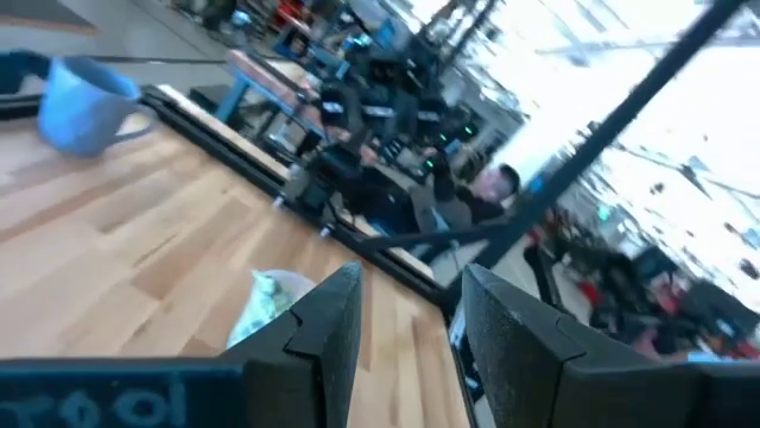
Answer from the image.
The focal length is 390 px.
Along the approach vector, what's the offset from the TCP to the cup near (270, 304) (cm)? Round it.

Approximately 22 centimetres.

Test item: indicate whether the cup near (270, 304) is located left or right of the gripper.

Easy: left.

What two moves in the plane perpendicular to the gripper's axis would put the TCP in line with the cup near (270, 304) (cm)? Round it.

You'd move 12 centimetres left and 15 centimetres down.

